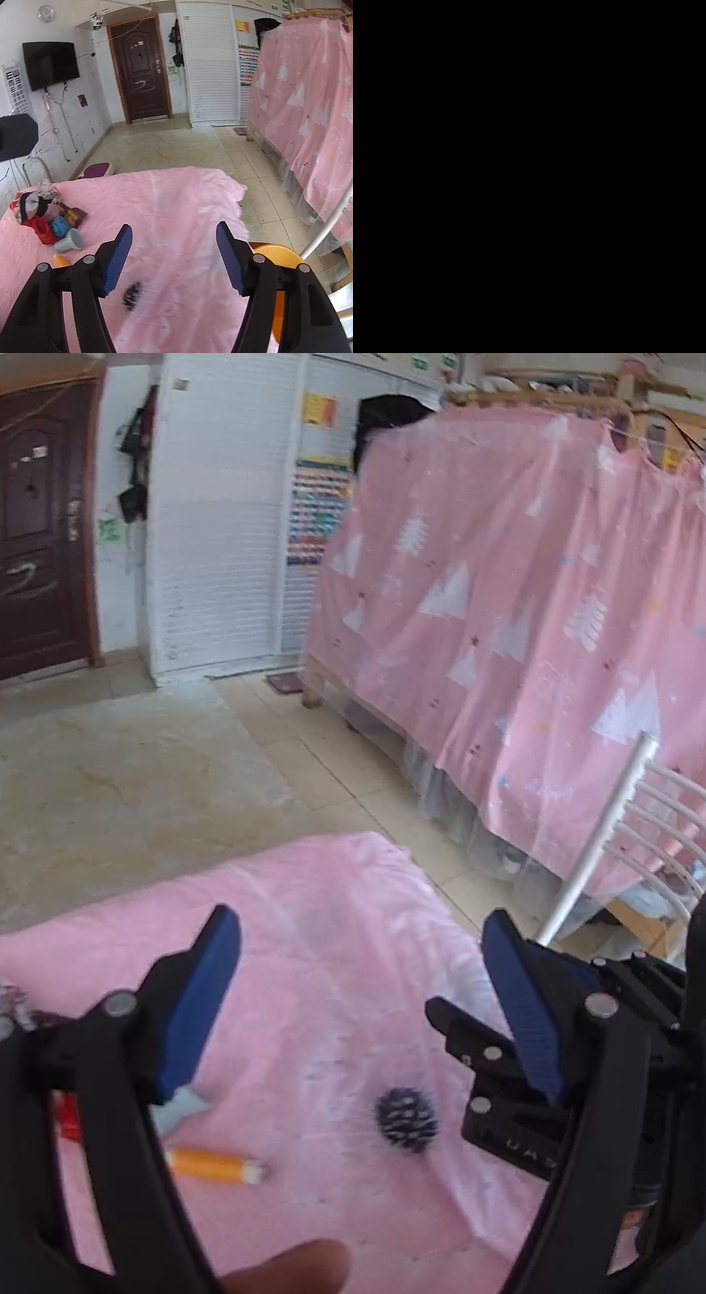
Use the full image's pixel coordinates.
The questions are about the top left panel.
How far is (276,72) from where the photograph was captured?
3.734ft

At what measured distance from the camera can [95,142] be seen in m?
2.268

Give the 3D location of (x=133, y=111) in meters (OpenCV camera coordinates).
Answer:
(-0.797, -1.206, 2.850)

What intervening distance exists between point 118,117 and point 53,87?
1.689m

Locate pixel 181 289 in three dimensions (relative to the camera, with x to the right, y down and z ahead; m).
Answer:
(0.006, 0.123, 0.152)

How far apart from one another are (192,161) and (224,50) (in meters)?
1.662

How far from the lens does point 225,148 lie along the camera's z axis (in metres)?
1.883

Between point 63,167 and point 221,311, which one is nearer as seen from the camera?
point 221,311

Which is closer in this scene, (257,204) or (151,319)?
(151,319)

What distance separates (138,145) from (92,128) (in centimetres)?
78.5

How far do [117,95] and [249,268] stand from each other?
3163 millimetres

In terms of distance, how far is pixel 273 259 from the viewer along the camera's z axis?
0.295 m

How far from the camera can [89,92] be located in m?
2.044

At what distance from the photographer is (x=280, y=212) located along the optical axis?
1.080 metres

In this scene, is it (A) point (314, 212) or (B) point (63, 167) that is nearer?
(A) point (314, 212)

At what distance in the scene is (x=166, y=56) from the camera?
2.240m

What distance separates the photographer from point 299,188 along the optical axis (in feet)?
3.243

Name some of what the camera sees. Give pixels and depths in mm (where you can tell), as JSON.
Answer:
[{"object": "blurred pinecone", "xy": [133, 296]}, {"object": "pink cloth", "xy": [172, 206], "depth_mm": 247}, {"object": "orange bin", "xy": [277, 255], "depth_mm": 286}, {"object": "grey cup", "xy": [70, 241], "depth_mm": 189}]
